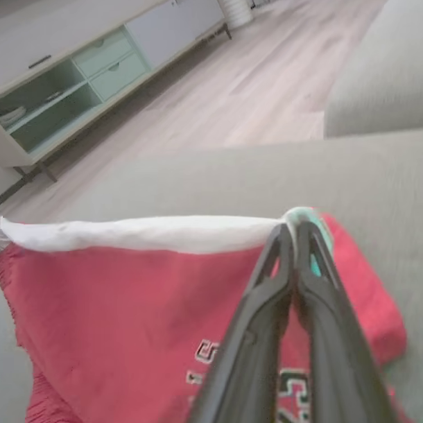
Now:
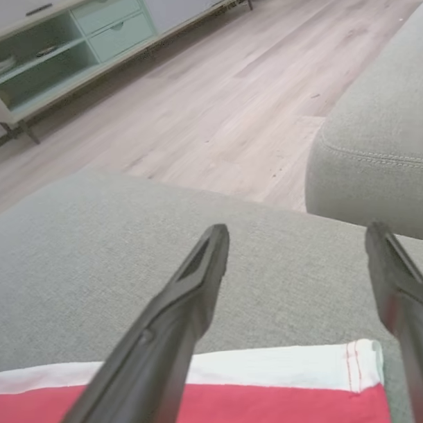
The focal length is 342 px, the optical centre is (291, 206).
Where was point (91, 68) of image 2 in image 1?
[95, 108]
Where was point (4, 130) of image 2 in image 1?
[20, 175]
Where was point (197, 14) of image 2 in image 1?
[183, 48]
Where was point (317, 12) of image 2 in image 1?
[293, 30]
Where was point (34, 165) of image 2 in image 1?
[57, 199]
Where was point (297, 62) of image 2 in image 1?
[284, 73]
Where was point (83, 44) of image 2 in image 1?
[86, 86]
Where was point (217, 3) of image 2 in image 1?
[200, 36]
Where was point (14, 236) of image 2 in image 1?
[113, 197]
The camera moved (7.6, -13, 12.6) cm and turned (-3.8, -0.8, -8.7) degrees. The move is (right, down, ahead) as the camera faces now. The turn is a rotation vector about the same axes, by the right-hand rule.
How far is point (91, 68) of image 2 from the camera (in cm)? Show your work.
Same point in image 1: (95, 108)
Lens distortion: small
Corrected for the turn = (95, 108) rotated by (3.8, 0.8, 8.7) degrees = (116, 55)
Disparity in x = 116 − 91 = 25 px
Pixels from centre = 116 − 291 = -175 px
Depth = (focal length × move right − pixels from centre × move ahead) / disparity = (342 × 7.6 − (-175) × 12.6) / 25 = (2599.2 − (-2205)) / 25 = 4804.2 / 25 = 192.2 cm
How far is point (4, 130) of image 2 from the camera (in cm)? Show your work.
Same point in image 1: (20, 175)
Lens distortion: too large to triangulate
Depth by eye ≈ 190.5 cm
